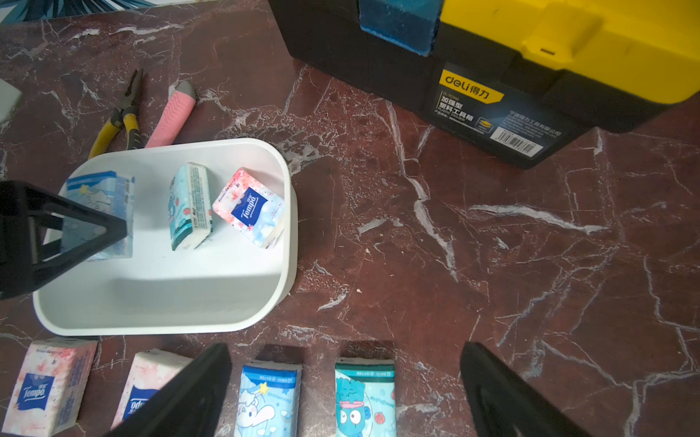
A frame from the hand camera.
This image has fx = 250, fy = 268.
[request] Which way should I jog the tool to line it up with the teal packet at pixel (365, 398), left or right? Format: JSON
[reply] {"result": "right"}
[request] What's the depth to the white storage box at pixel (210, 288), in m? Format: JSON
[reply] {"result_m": 0.271}
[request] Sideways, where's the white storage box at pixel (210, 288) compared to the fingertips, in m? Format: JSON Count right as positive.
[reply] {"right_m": -0.149}
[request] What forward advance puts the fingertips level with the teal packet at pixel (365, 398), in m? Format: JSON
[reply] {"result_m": 0.060}
